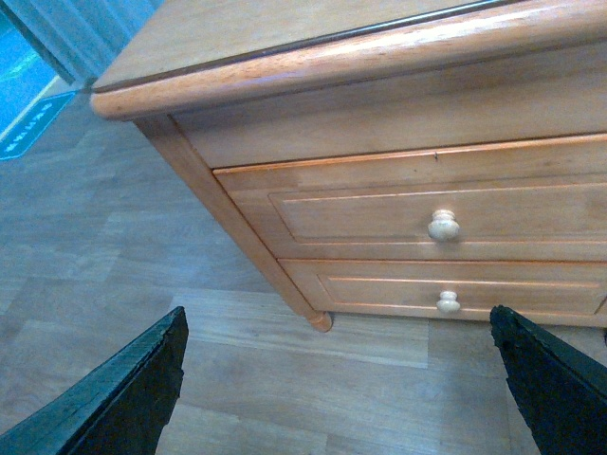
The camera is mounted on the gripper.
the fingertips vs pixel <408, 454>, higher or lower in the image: Higher
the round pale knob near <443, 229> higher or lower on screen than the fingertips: Higher
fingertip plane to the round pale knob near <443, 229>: 0.184 metres
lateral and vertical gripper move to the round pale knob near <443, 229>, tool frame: Right by 0.102 metres and down by 0.078 metres
